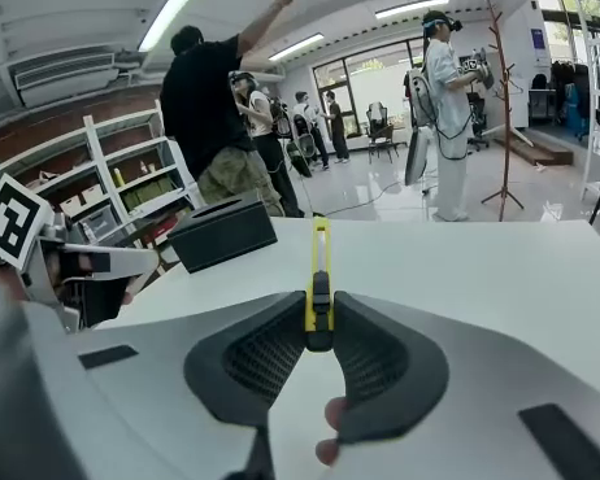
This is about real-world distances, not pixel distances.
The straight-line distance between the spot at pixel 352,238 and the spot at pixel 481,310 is 9.0 in.
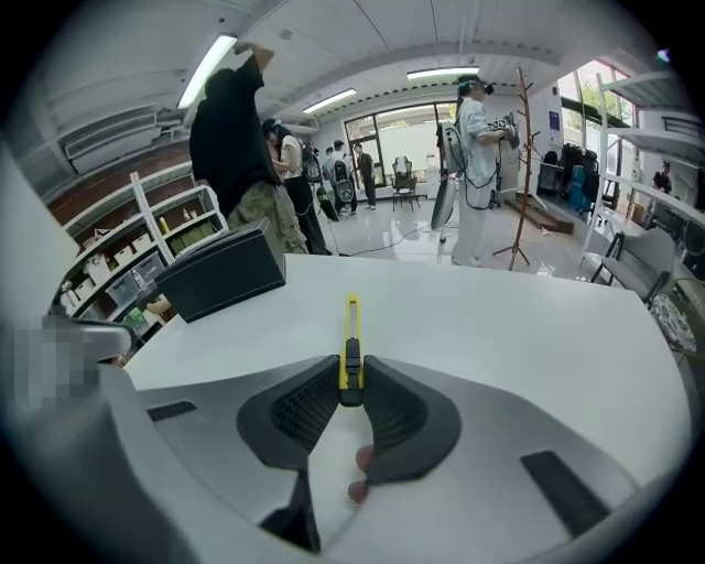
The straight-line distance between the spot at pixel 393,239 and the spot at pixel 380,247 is 10.8 in.
